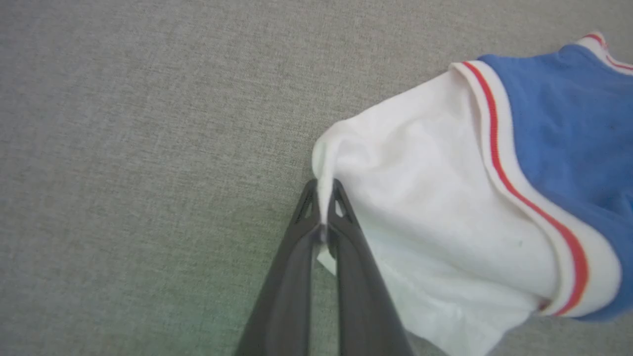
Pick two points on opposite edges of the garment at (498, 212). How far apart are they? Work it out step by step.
Physical size ≈ 13.7 cm
Endpoints: (454, 63), (529, 315)
Size in pixels = sqrt((529 - 454)^2 + (315 - 63)^2) = 263 px
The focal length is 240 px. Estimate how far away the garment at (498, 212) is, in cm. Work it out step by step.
Distance = focal length * physical size / size in pixels = 240 * 13.7 / 263 = 12.5 cm
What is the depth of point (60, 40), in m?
0.13
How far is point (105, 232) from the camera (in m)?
0.10
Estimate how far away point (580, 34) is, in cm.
16.5
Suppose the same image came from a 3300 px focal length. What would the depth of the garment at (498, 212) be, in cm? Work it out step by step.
Distance = focal length * physical size / size in pixels = 3300 * 13.7 / 263 = 171.9 cm
